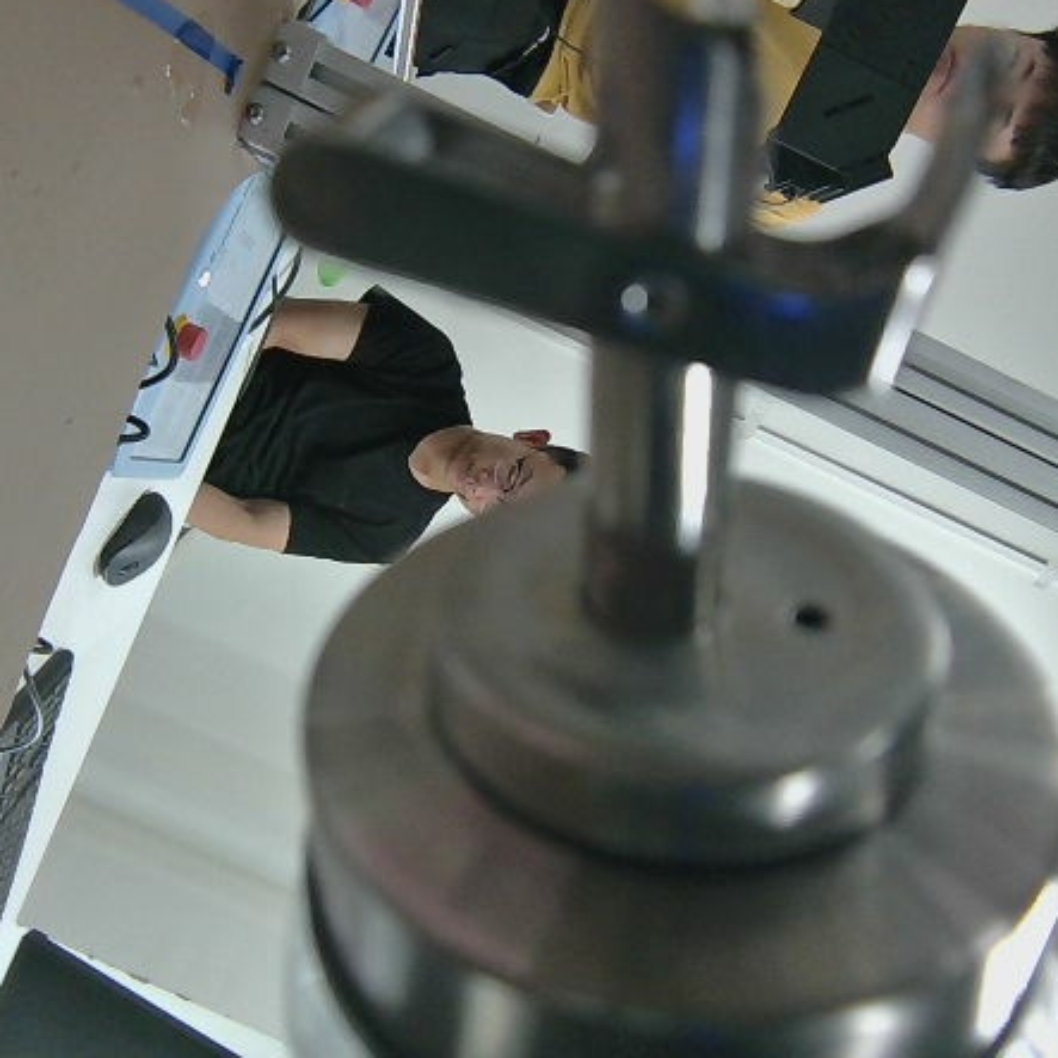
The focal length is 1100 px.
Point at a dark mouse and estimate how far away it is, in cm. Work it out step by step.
Location: (142, 533)
Edge pixels: (106, 582), (166, 505)
Size in the image = √((166 - 106)² + (582 - 505)²) = 98 px
Real size ≈ 9.5 cm
Depth = focal length · real size / size in the image = 1100 · 9.5 / 98 = 106.6 cm
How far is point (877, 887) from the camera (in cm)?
10.7
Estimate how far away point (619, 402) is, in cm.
11.5
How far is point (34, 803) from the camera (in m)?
1.174
